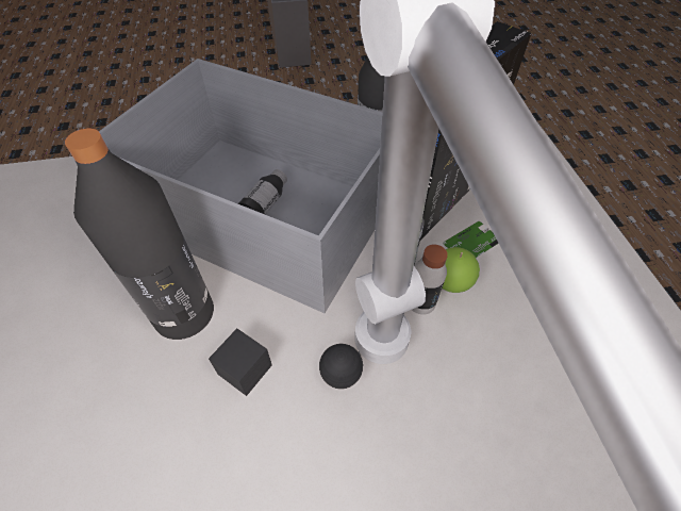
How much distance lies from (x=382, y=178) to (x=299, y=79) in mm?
2163

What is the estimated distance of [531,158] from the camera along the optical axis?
20.2 cm

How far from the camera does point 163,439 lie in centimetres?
52.7

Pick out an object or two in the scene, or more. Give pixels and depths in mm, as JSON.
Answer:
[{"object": "bottle", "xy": [265, 192], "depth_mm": 720}, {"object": "ball", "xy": [341, 366], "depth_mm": 526}, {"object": "block", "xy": [241, 361], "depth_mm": 533}]

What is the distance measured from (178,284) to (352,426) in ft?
0.907

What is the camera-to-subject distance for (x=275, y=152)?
81.9cm

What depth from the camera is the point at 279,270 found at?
0.600 metres

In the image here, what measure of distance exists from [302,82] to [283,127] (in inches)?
66.70

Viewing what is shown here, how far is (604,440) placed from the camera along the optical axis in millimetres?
177

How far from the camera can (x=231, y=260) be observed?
646 millimetres

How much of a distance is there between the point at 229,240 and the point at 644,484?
526mm

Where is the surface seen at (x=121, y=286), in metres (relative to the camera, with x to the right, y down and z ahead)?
(-0.335, 0.048, 0.661)

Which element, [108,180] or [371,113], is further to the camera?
[371,113]

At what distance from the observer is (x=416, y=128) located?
0.310m

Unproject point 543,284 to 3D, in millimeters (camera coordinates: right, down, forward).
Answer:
(90, 13, 191)

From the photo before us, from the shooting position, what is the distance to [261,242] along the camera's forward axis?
1.850 feet

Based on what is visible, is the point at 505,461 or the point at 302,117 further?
the point at 302,117

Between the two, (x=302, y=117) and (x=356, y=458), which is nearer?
(x=356, y=458)
